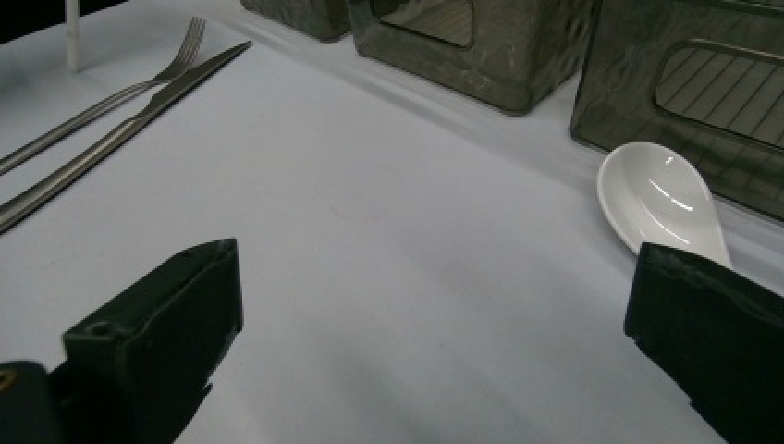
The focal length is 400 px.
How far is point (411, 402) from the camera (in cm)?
13.6
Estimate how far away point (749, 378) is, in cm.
6.2
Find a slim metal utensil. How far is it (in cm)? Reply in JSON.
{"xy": [93, 156], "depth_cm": 25.4}
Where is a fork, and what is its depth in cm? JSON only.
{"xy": [180, 63], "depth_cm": 32.8}
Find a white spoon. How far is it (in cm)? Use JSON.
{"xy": [655, 193], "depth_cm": 16.4}
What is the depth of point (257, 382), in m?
0.148
